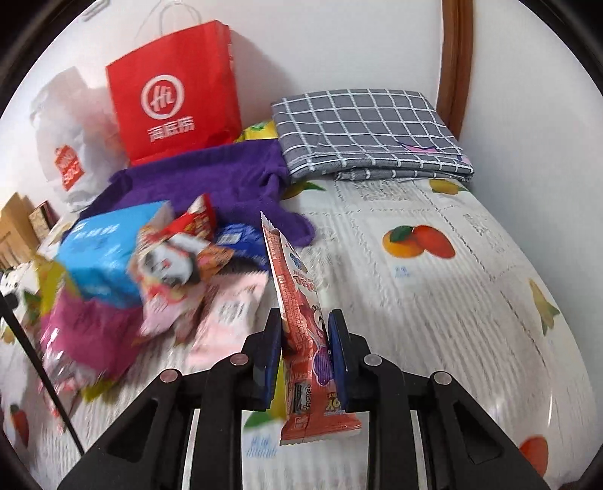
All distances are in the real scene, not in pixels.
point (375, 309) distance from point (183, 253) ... 14 centimetres.
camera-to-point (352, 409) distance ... 7 centimetres.
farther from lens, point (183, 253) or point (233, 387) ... Point (183, 253).
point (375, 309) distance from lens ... 16 centimetres.
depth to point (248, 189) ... 28 centimetres.
